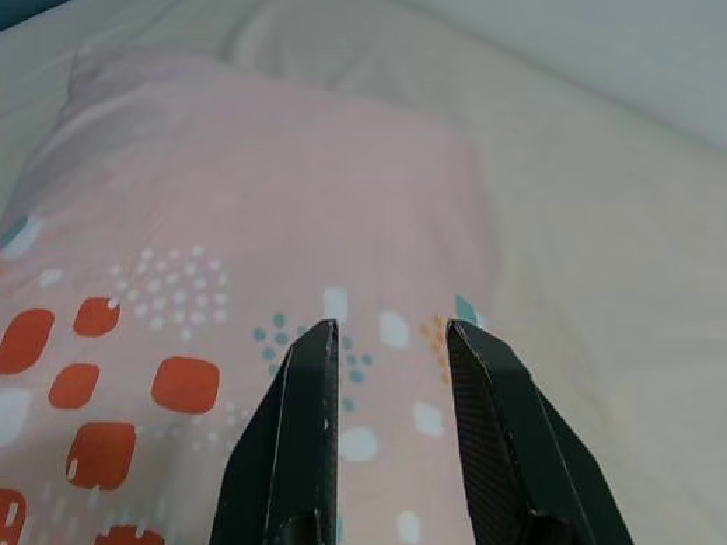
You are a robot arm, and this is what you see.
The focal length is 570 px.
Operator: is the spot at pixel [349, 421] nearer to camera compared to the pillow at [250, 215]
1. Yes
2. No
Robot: 1
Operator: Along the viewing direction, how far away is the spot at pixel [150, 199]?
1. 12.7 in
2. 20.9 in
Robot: 1
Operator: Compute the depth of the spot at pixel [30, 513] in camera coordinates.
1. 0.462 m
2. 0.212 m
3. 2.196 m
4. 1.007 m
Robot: 2
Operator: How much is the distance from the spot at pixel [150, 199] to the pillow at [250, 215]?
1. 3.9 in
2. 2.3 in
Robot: 2
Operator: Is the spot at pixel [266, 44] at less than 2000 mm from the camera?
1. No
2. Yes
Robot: 2
